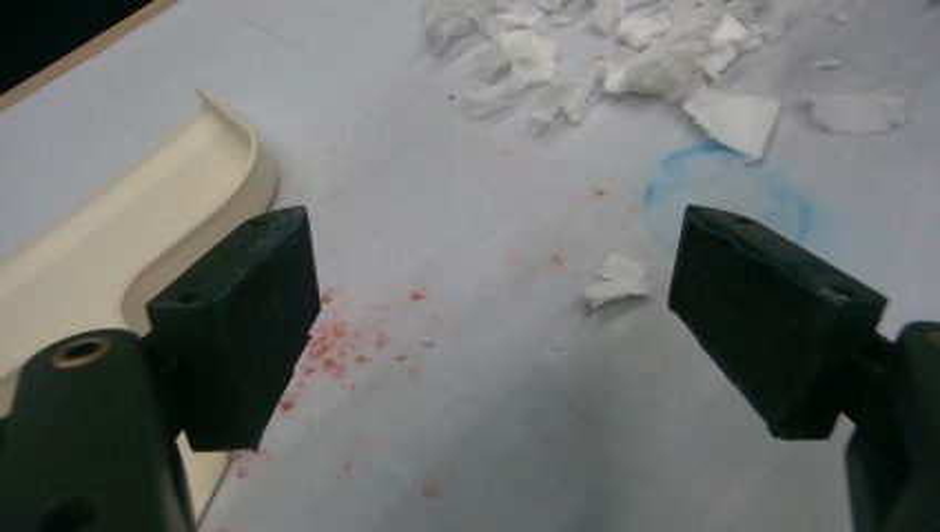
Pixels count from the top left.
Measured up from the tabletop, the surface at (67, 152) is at 0 mm.
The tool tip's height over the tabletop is 40 mm.
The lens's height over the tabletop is 126 mm.
